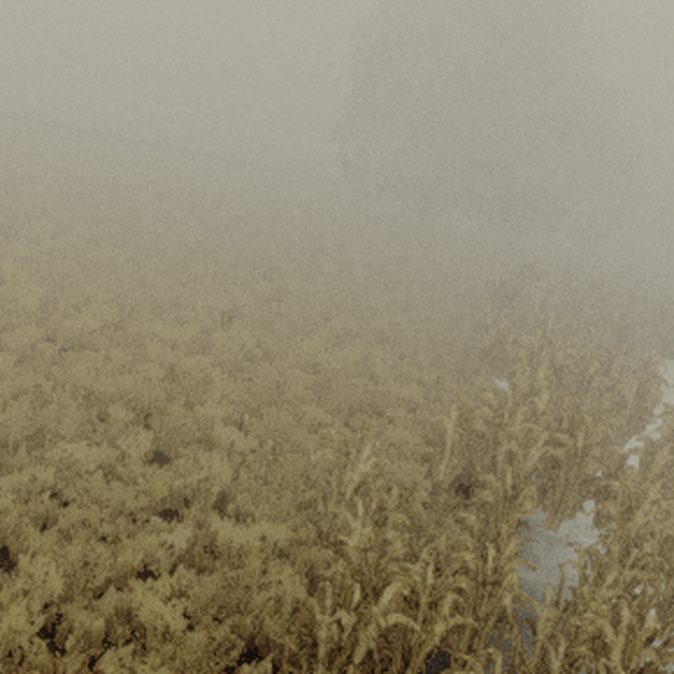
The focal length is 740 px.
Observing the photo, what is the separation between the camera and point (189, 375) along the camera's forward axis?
533 inches

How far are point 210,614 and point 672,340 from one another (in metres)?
24.1

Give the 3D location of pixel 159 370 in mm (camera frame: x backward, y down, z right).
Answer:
(-12487, 472, -2891)

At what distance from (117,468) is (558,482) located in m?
6.48

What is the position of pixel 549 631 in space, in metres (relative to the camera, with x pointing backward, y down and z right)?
(-7.87, 2.84, 2.12)

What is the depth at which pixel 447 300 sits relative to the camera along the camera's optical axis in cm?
2477

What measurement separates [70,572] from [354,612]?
2785 mm

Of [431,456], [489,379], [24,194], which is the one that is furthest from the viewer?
[24,194]

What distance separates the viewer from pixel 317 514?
972 cm

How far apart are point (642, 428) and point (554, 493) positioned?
21.4ft

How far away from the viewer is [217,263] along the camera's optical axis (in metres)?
21.0

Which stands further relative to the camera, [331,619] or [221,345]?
[221,345]

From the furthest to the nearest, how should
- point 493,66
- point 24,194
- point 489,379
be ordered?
point 493,66 → point 24,194 → point 489,379

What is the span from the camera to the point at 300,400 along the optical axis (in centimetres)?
1306

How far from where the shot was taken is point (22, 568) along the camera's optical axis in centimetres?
729

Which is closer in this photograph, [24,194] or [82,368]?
[82,368]

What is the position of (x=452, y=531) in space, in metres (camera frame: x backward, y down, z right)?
(-10.41, 2.50, 1.55)

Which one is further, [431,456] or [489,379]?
[489,379]

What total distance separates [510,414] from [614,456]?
5.68 ft

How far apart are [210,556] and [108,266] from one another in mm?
11277

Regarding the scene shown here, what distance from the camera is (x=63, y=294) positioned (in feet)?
49.0
